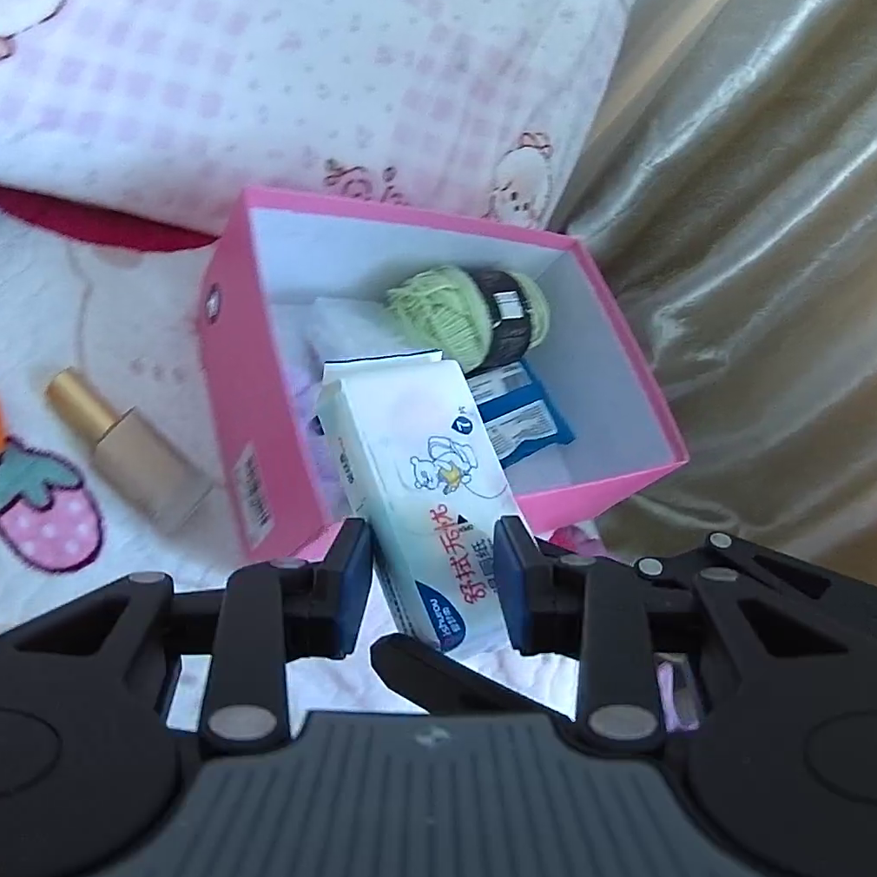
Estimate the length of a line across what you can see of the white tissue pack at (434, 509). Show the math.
True span ≈ 7.9 cm
Opposite edges: (375, 357), (489, 648)
Apparent span = √((489 − 375)² + (648 − 357)²) = 313 px
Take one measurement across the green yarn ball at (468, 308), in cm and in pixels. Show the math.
True span ≈ 8.3 cm
Opposite edges: (447, 266), (498, 367)
Apparent span = √((498 − 447)² + (367 − 266)²) = 113 px
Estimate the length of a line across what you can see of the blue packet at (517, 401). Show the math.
True span ≈ 7.0 cm
Opposite edges: (503, 366), (538, 452)
Apparent span = √((538 − 503)² + (452 − 366)²) = 93 px
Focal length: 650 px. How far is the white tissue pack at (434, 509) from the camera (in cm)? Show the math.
Distance from the camera = focal length × true span ÷ apparent span = 650 × 7.9 ÷ 313 = 16.4 cm
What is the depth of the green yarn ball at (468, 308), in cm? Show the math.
Distance from the camera = focal length × true span ÷ apparent span = 650 × 8.3 ÷ 113 = 47.7 cm
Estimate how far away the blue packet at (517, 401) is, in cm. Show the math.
Distance from the camera = focal length × true span ÷ apparent span = 650 × 7.0 ÷ 93 = 48.9 cm
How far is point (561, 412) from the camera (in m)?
0.52
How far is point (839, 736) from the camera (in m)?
0.05
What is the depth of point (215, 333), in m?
0.38
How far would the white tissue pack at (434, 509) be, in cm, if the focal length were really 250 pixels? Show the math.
Distance from the camera = focal length × true span ÷ apparent span = 250 × 7.9 ÷ 313 = 6.3 cm
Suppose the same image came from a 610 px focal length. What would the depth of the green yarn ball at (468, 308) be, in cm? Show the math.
Distance from the camera = focal length × true span ÷ apparent span = 610 × 8.3 ÷ 113 = 44.8 cm
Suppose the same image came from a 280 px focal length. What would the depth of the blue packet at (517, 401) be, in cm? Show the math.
Distance from the camera = focal length × true span ÷ apparent span = 280 × 7.0 ÷ 93 = 21.1 cm
